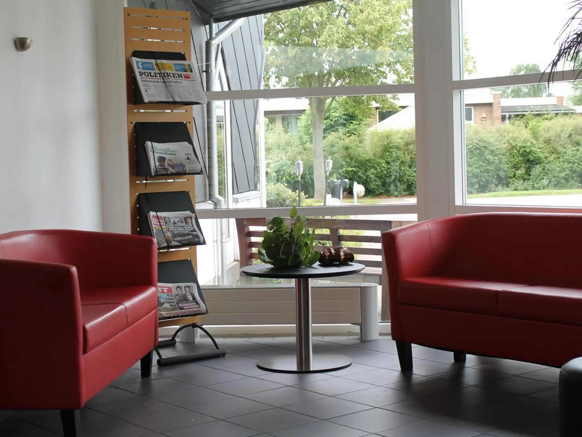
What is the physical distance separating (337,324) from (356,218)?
78cm

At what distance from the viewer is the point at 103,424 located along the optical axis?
11.8 ft

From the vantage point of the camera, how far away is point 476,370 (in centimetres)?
441

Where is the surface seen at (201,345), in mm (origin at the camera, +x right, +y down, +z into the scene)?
(-608, 861, 5302)

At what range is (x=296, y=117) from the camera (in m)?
5.70

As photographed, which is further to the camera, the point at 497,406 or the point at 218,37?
the point at 218,37

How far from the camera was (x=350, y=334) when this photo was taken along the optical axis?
5.51 metres

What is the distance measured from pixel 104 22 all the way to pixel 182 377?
2.72 metres

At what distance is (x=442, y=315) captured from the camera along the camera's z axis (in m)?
4.30

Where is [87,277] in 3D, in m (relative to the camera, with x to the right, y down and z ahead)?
(-1.18, 0.34, 4.55)

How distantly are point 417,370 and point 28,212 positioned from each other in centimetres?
239

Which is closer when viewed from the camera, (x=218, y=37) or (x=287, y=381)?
(x=287, y=381)

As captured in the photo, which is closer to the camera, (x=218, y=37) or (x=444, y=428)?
(x=444, y=428)

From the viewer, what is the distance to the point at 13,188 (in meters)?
4.23

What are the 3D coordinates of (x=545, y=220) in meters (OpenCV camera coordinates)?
(1.50, 0.01, 4.59)

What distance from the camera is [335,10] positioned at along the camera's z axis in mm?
5642

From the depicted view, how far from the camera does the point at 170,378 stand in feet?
14.5

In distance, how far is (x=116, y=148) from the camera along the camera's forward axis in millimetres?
5674

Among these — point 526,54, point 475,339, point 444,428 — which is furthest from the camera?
point 526,54

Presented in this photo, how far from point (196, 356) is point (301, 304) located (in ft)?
2.53

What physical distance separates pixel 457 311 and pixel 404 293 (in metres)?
0.35

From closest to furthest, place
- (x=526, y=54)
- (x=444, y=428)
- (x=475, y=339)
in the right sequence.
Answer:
(x=444, y=428)
(x=475, y=339)
(x=526, y=54)

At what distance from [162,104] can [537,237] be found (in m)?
2.52
